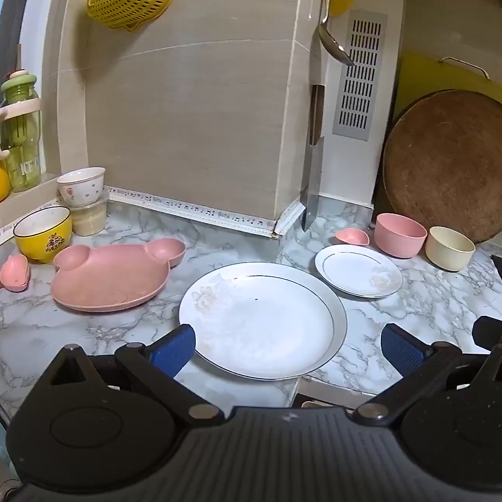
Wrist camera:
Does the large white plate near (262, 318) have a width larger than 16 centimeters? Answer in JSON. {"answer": true}
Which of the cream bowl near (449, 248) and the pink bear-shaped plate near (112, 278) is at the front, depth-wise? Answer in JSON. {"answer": "pink bear-shaped plate"}
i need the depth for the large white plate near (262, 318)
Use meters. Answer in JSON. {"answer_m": 0.377}
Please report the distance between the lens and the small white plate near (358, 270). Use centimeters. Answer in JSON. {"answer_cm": 50.2}
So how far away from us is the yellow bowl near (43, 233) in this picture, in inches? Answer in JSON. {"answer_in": 14.0}
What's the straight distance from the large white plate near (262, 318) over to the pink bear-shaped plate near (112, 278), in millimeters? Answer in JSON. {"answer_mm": 247}
